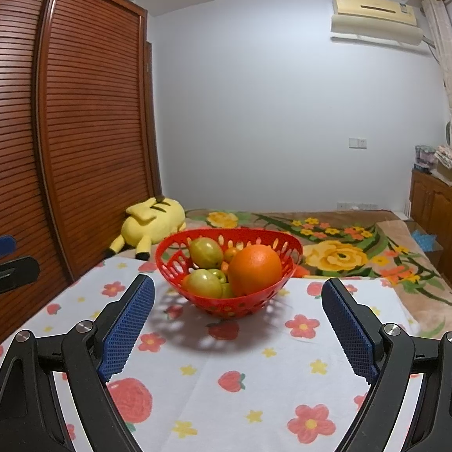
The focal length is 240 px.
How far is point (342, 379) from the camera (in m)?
0.236
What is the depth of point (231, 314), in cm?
34.2
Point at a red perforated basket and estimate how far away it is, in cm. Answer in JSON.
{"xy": [288, 248], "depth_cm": 42.9}
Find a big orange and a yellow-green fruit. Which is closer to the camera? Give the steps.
Big orange: pixel (254, 269), depth ≈ 31.3 cm
Yellow-green fruit: pixel (206, 253), depth ≈ 42.6 cm
Comparison: 31.3 < 42.6
Closer: big orange
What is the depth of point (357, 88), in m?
1.756
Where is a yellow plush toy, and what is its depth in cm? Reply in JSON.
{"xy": [158, 218], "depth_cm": 115.8}
